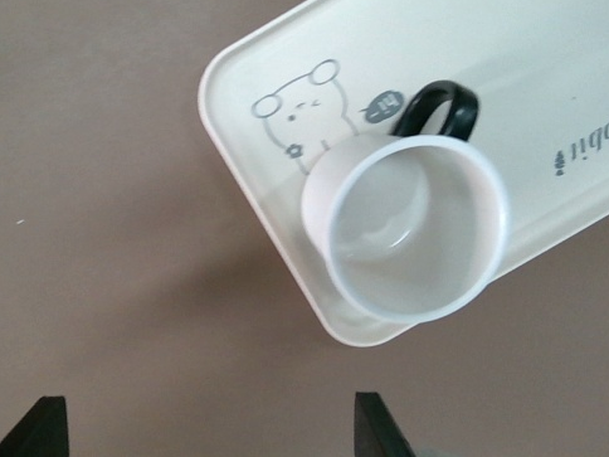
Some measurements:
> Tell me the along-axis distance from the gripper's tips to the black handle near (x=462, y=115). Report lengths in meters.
0.085 m
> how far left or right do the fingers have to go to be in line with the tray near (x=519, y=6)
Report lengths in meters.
0.181 m to the right
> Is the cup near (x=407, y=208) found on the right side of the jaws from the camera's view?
Yes
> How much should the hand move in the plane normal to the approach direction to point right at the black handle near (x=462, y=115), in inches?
4.6 in to the right, 4.2 in up
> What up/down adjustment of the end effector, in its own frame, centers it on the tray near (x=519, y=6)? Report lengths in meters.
0.183 m up
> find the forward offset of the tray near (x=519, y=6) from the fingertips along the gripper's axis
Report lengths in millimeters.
154 mm
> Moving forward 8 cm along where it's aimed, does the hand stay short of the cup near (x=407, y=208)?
Yes
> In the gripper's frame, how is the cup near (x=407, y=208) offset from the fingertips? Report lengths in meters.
0.119 m to the right, 0.056 m up, 0.167 m forward
